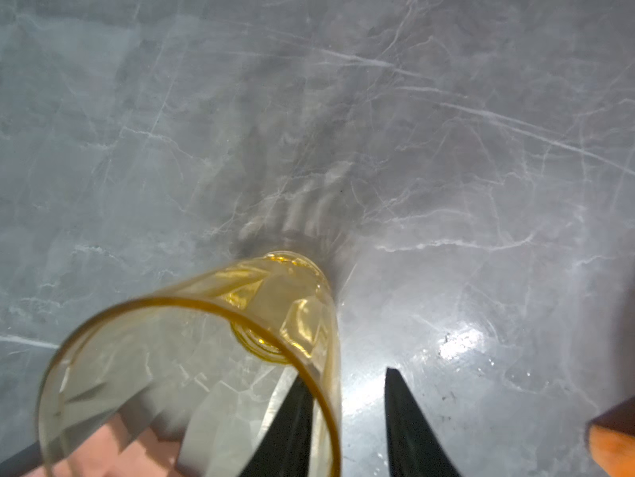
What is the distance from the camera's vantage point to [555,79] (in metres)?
0.120

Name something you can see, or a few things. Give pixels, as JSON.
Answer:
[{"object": "yellow glass", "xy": [279, 297]}]

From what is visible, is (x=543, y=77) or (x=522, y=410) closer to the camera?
(x=543, y=77)

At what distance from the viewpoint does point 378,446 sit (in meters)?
0.168

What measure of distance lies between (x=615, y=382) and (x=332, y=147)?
202 millimetres

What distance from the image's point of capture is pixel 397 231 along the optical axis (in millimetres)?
146

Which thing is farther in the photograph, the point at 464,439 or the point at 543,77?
the point at 464,439

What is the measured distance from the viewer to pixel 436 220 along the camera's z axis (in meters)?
0.141

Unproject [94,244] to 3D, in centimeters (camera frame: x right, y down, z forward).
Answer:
(-13.7, 0.3, 18.4)

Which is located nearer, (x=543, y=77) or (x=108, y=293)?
(x=543, y=77)

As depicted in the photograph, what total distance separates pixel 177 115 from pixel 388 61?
121mm

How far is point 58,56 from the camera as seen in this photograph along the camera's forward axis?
0.170 metres

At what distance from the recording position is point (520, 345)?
14.2cm

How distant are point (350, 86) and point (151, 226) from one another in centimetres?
14.1

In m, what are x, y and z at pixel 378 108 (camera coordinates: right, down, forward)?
(0.034, -0.066, 0.139)

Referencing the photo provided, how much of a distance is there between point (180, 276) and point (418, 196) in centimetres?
15.0

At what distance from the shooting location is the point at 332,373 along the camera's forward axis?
0.161 m

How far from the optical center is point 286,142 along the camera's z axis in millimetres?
151
